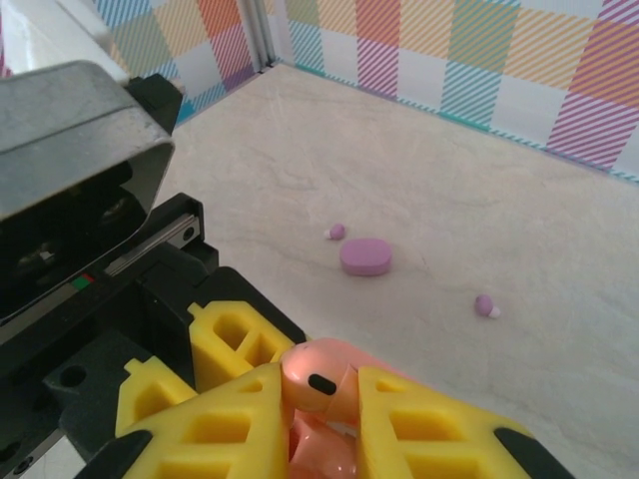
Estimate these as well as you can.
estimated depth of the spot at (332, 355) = 3.4 in.
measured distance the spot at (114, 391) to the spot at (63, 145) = 2.5 in.
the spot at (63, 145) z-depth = 2.5 in.
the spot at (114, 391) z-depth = 3.8 in.
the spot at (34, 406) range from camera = 4.2 in.
